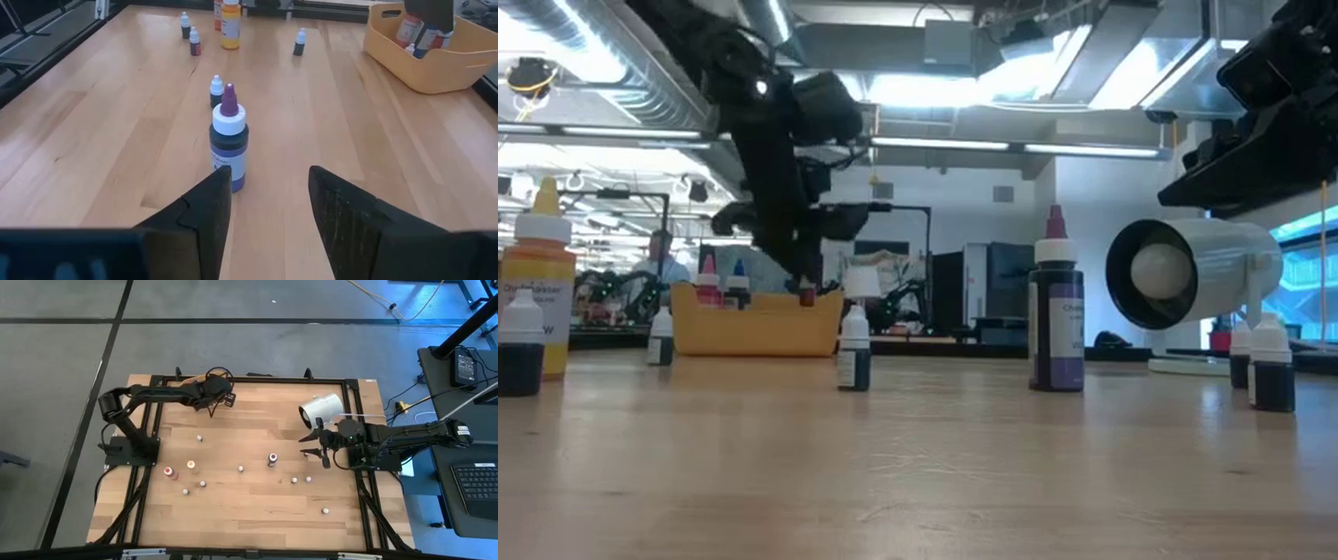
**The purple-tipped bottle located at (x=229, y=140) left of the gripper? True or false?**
true

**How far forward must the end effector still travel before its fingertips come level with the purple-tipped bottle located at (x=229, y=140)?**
97 millimeters.

